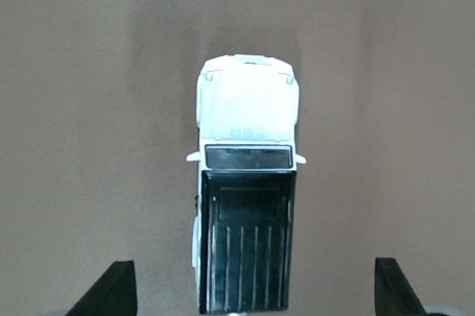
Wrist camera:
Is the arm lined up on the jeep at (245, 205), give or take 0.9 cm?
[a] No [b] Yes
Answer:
a
